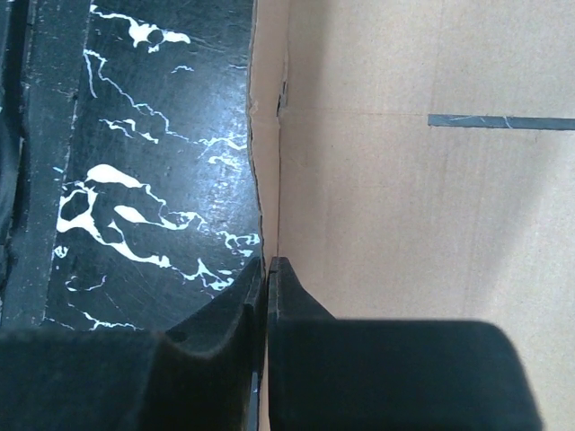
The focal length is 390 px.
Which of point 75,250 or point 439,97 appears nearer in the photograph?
point 439,97

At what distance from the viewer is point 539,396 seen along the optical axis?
174 millimetres

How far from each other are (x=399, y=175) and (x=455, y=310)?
0.213ft

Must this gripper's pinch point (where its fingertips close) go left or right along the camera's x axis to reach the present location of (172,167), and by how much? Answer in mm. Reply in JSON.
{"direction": "left", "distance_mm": 43}

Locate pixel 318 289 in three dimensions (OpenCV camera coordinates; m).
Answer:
(0.014, 0.033, 0.176)

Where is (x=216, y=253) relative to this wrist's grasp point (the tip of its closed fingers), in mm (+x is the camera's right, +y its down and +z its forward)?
(-25, -2, 31)

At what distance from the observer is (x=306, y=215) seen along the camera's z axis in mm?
170

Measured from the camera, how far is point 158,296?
0.188 m

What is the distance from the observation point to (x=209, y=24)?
158mm

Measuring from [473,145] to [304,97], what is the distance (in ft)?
0.232

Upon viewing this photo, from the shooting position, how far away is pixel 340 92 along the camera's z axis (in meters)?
0.157

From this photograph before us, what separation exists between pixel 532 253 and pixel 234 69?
14.5cm

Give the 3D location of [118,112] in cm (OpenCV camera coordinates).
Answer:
(-7.4, -4.5, 17.1)

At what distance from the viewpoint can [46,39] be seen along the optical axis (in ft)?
0.586

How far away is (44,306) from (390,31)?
0.689 ft

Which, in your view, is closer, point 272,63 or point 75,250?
point 272,63

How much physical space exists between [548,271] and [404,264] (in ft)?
0.193

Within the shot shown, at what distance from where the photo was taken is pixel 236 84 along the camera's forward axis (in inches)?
6.38

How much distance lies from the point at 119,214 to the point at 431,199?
0.140 metres

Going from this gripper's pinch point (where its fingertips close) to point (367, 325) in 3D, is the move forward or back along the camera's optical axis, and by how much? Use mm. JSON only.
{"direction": "back", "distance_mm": 115}

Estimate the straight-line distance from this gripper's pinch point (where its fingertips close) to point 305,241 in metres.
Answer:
0.029

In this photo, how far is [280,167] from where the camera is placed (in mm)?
166

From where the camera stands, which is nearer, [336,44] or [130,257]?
[336,44]

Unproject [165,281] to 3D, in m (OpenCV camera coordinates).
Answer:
(-0.058, 0.032, 0.186)

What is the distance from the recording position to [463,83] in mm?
150
